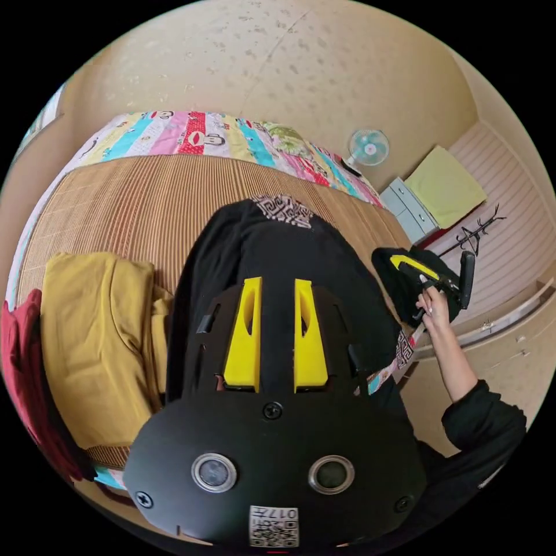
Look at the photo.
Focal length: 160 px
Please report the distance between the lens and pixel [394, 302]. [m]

0.622 m.

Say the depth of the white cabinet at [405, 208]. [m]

1.806 m.

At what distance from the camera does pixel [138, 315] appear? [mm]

201 mm.

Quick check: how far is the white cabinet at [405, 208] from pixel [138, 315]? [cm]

282.3 cm.

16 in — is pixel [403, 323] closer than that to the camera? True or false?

False.

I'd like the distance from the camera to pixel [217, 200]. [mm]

439 mm.

